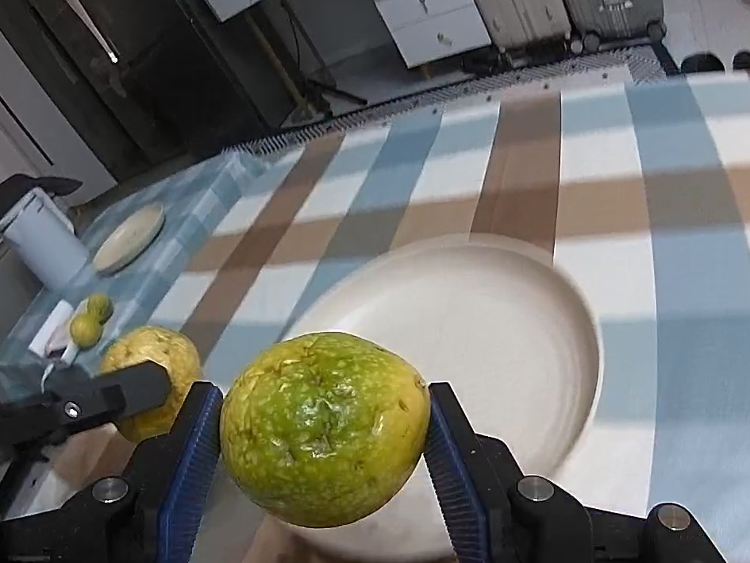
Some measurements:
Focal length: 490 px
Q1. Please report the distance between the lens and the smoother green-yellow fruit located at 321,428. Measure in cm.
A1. It's 9.4 centimetres away.

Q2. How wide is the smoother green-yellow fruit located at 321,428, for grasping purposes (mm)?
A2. Roughly 44 millimetres.

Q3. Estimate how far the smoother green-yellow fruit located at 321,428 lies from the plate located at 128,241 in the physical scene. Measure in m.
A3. Straight line: 0.949 metres.

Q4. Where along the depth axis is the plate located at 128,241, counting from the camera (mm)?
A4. The depth is 950 millimetres.

